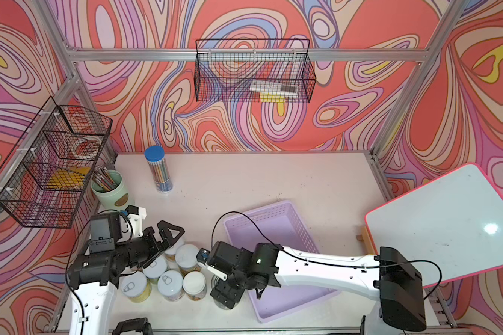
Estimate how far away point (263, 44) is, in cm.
91.4
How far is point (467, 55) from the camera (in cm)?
79.1
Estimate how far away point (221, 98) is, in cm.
106.8
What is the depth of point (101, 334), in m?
0.437
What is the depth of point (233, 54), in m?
0.891
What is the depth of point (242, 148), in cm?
125.7
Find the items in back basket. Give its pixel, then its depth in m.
(270, 91), 0.922 m
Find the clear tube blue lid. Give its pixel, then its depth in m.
(155, 154), 0.950 m
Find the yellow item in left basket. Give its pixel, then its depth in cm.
(70, 178), 72.7 cm
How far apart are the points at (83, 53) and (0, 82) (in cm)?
30.8
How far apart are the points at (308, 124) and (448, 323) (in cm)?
81.1
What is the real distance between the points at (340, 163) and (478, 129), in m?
0.550
